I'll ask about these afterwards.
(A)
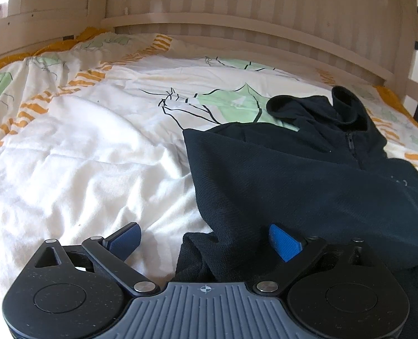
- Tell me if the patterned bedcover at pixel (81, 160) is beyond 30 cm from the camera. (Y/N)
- N
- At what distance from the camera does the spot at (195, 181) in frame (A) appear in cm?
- It's roughly 15.4 cm from the lens.
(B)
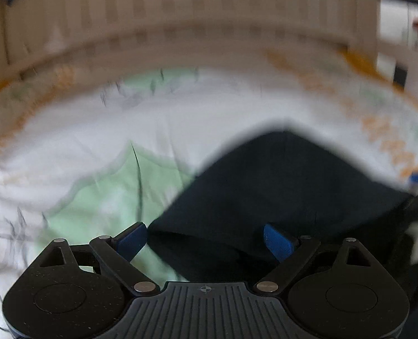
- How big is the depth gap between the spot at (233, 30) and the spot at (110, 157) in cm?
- Around 47.7 cm deeper.
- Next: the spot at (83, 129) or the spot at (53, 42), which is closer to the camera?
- The spot at (83, 129) is the nearer one.
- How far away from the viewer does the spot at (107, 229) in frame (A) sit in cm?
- Its depth is about 12.3 cm.
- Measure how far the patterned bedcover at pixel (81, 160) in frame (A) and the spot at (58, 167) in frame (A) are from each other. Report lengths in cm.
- 2.7 cm
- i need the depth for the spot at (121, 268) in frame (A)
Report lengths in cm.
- 6.7 cm or so.
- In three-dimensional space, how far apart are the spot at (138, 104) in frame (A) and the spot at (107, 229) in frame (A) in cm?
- Best guess: 21.9 cm.
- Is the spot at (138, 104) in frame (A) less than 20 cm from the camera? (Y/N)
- N
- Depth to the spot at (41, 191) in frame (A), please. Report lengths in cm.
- 13.5 cm from the camera.
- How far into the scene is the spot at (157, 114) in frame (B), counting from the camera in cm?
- Roughly 31.1 cm.
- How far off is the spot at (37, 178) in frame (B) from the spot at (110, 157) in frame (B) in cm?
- Around 12.4 cm, point to point.
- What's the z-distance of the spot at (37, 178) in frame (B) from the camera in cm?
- Maybe 22.3 cm.
